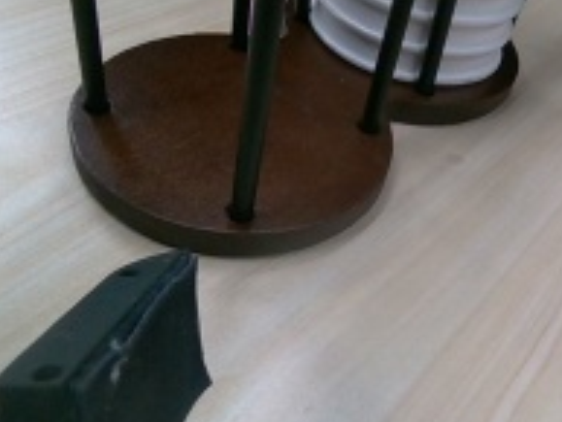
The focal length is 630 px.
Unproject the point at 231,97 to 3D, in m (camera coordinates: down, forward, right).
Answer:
(-0.040, 0.229, -0.016)

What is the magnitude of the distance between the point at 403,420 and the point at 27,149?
5.66 inches

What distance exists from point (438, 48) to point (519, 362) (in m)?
0.120

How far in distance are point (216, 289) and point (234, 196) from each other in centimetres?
2.7

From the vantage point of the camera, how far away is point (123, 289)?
0.291ft

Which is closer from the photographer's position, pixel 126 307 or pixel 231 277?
pixel 126 307

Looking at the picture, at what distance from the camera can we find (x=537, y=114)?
0.268m

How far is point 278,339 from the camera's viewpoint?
17.3 cm

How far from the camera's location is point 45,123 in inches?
8.81

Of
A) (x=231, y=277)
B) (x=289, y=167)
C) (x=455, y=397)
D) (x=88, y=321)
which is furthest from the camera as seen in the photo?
(x=289, y=167)

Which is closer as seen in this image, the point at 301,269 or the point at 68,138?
the point at 301,269

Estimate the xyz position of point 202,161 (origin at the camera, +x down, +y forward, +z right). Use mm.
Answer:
(-15, 203, -24)

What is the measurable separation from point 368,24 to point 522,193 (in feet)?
0.284

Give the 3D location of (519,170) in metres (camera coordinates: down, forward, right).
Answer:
(-0.016, 0.238, 0.094)

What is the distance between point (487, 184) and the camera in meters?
0.230

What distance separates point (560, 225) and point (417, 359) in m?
0.087

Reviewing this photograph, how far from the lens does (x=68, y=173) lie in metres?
0.209

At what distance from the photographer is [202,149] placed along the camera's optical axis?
0.207 m

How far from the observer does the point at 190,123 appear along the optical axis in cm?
21.5

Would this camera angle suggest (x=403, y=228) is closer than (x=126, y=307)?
No

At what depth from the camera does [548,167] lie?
0.798ft

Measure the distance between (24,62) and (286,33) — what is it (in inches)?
3.87

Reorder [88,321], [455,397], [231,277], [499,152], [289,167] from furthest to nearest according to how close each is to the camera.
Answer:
[499,152]
[289,167]
[231,277]
[455,397]
[88,321]
